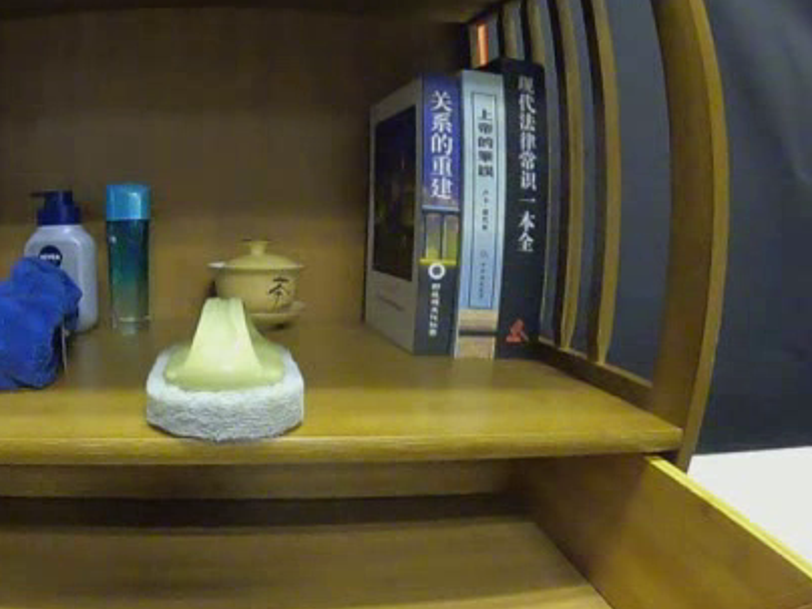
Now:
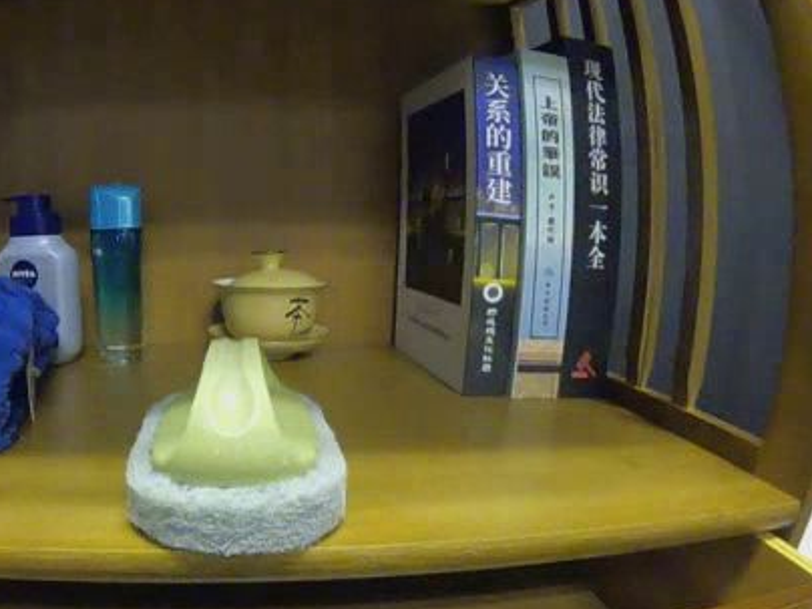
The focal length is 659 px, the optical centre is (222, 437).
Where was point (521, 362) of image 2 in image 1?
[462, 328]
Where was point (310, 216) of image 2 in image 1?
[292, 209]
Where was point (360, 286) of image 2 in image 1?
[335, 268]
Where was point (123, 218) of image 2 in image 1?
[134, 210]
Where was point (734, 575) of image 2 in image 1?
[630, 493]
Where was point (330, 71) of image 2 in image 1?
[309, 85]
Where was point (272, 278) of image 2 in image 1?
[258, 261]
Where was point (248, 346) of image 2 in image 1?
[234, 303]
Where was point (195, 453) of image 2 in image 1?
[195, 370]
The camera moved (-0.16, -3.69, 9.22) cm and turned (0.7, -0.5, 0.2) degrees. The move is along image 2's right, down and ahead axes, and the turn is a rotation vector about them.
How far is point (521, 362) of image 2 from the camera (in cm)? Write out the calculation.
Match in image 1: (462, 328)
Lens distortion: too large to triangulate
Estimated depth ≈ 38.0 cm
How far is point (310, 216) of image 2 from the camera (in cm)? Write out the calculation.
Match in image 1: (292, 209)
Lens distortion: too large to triangulate
Estimated depth ≈ 51.7 cm
